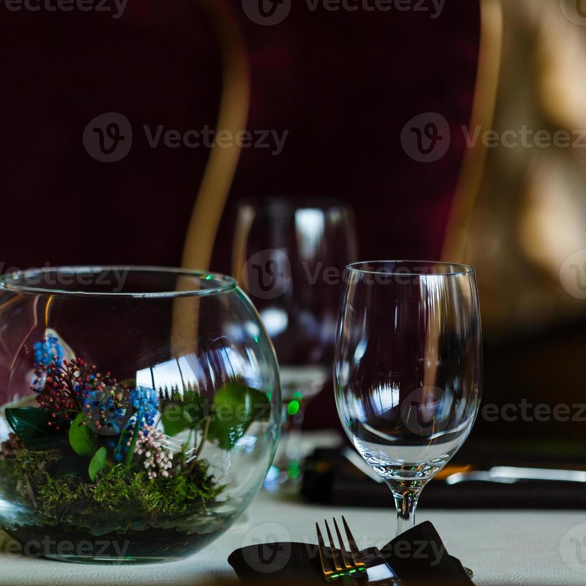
**Need depth of the round glass bowl vase seen at (x=116, y=409) from the camera. Report lengths in centimeters. Just the number.**
85.1

**Find how much deeper the point at (x=301, y=119) is than the green moss seen at (x=106, y=493) in this image. Report lengths in centimeters. Just the number.**
67.6

**how far away is the green moss seen at (x=106, y=493) from the silver fork seen at (x=333, y=562)
Report lengths in centimeters. Just the number.**
13.5

